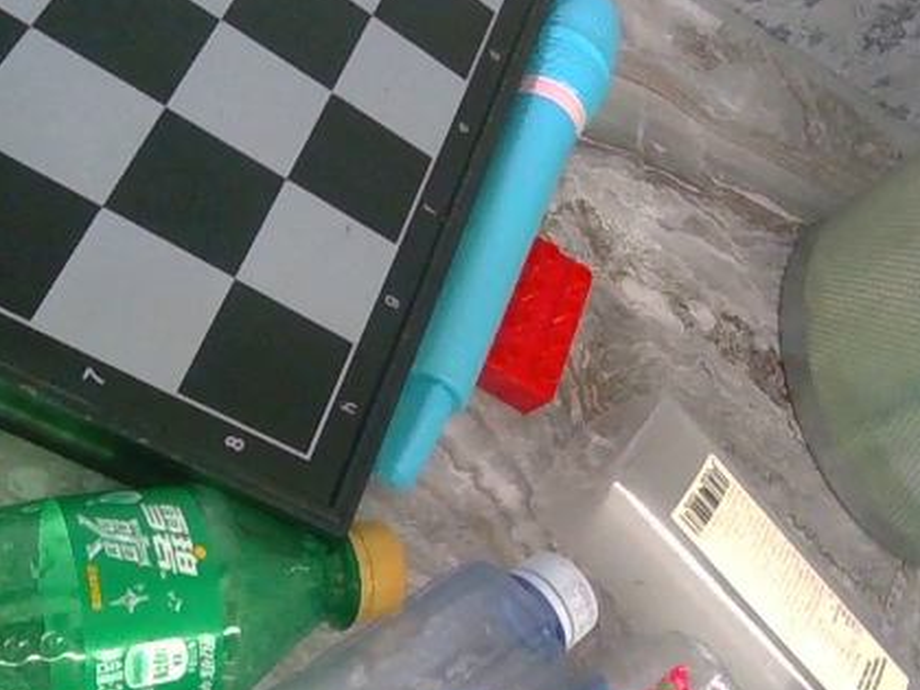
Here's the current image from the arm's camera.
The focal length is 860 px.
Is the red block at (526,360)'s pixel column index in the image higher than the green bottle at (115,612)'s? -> yes
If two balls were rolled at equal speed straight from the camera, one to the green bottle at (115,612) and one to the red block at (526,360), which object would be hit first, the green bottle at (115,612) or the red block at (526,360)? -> the green bottle
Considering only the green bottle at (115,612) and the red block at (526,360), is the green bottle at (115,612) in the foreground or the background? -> the foreground
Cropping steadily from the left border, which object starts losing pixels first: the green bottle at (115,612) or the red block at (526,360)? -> the green bottle
